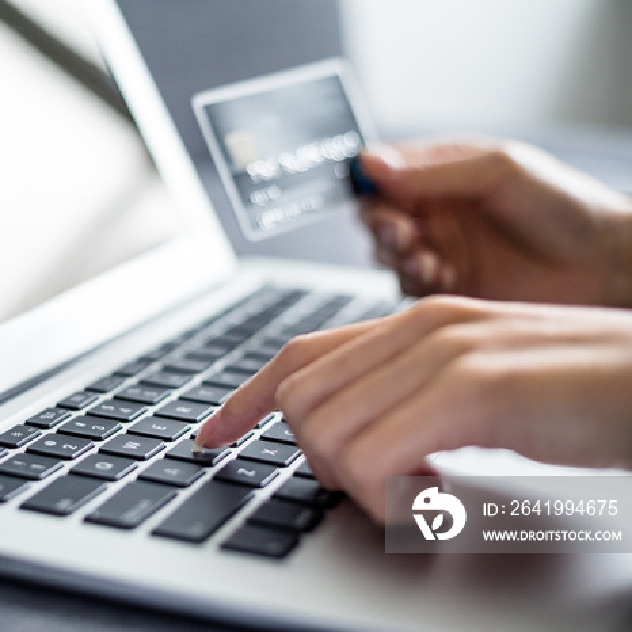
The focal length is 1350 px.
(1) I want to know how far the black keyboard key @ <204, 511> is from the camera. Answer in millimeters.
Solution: That's 333 mm.
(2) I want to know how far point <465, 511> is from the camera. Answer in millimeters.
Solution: That's 338 mm.
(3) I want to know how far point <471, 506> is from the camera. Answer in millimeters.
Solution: That's 341 mm.
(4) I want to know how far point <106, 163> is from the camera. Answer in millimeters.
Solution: That's 494 mm.
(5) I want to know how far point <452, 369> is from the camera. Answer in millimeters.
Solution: That's 330 mm.
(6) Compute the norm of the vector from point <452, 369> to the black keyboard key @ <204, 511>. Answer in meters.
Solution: It comes to 0.070 m.
